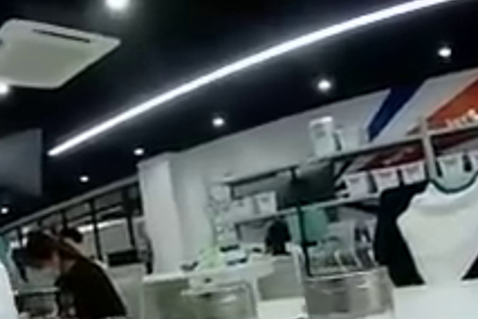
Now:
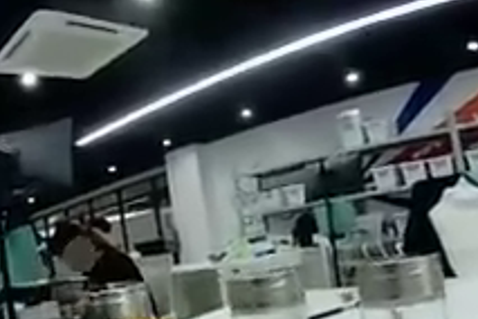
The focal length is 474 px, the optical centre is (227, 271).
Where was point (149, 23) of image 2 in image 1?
[121, 33]
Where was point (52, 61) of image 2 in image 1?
[24, 71]
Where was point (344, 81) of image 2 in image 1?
[316, 89]
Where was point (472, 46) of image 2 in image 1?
[444, 52]
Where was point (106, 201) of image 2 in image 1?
[79, 211]
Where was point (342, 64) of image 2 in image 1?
[315, 71]
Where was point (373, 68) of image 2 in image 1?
[346, 75]
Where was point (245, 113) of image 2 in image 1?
[218, 122]
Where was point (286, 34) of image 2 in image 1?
[259, 42]
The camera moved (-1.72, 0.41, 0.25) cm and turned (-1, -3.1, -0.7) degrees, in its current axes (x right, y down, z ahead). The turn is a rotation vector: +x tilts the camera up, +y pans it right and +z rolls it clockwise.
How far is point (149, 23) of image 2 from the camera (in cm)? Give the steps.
Match in image 1: (121, 33)
Lens distortion: too large to triangulate
Depth ≈ 344.5 cm
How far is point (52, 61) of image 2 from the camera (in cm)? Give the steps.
Match in image 1: (24, 71)
Lens distortion: too large to triangulate
Depth ≈ 318.9 cm
